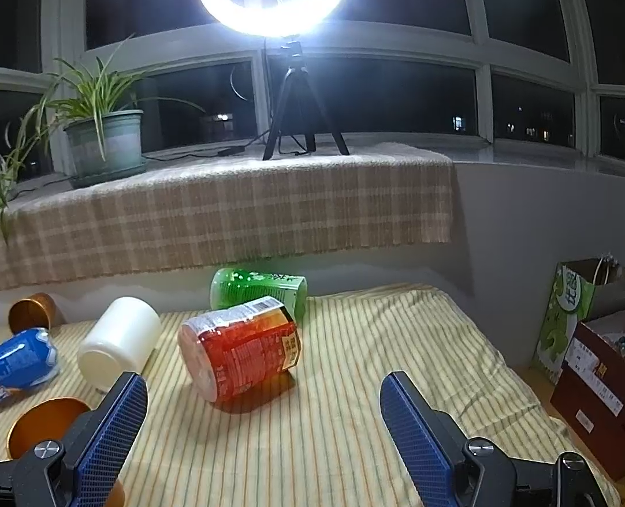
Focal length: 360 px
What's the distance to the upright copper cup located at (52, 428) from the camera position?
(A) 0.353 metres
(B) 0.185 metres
B
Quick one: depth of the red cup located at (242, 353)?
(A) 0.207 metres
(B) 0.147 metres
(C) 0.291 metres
C
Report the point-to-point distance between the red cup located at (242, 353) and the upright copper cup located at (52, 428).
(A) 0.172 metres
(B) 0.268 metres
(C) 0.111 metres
A
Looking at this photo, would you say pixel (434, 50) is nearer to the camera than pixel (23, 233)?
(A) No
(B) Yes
A
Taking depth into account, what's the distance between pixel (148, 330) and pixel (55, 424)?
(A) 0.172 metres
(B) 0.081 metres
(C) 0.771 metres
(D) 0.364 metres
A
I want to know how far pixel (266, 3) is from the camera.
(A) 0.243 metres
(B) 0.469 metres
B
